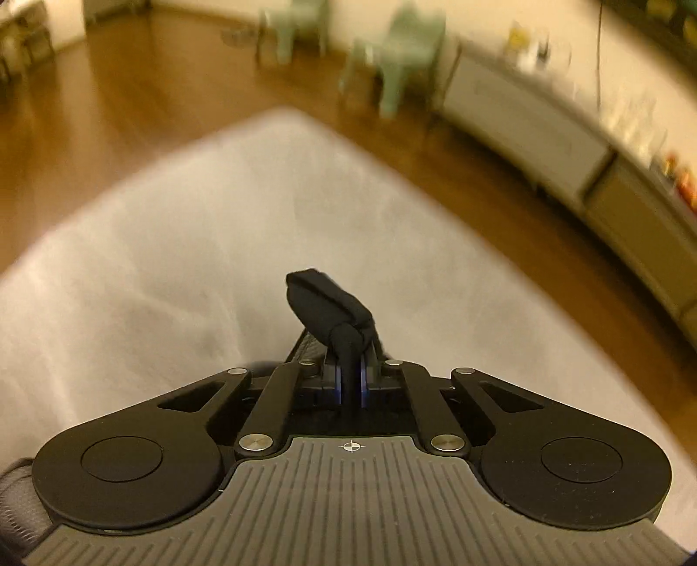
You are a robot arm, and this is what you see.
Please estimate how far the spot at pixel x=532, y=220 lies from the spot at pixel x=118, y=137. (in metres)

1.765 m

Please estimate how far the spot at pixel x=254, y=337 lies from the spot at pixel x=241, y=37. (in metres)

2.669 m

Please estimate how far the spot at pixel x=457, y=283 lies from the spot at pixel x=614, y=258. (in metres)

1.222 m

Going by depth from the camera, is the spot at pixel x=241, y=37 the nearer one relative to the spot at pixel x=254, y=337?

No

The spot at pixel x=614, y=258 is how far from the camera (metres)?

1.006 m

